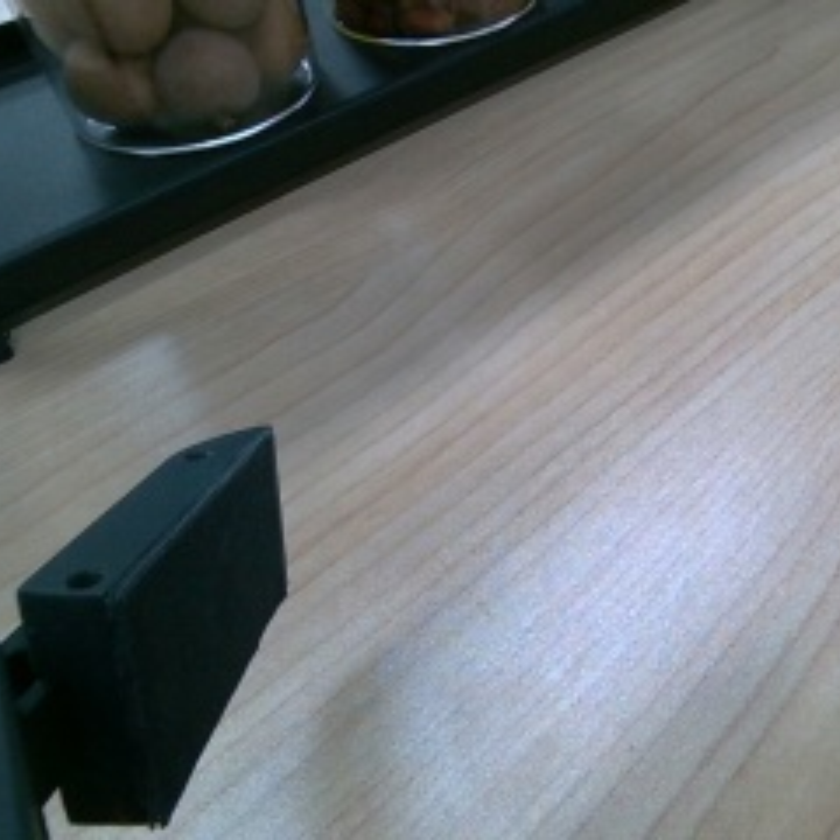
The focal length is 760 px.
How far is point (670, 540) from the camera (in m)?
0.154
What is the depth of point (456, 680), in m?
0.136
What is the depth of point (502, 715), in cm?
13.2
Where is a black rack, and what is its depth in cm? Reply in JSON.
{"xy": [1, 218], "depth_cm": 22.6}
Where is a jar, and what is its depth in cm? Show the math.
Position in the image: (180, 75)
Opposite edges: (54, 77), (313, 77)
Apparent size = 313 - 54 = 259 px
Actual size: about 7.5 cm
Depth = focal length * actual size / apparent size = 760 * 7.5 / 259 = 22.0 cm
